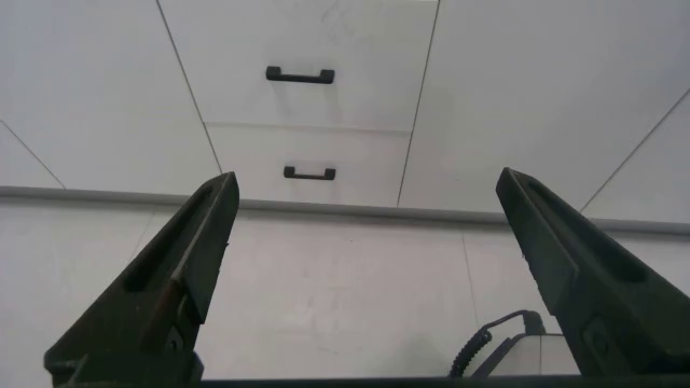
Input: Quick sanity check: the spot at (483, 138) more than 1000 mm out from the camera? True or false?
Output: false
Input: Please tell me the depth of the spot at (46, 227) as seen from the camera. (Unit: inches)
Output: 32 in from the camera.
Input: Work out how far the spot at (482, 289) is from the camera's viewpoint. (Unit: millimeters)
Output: 774 mm or so.
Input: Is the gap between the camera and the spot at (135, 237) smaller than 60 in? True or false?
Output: true
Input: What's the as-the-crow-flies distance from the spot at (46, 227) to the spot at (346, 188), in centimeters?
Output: Estimated: 71 cm.
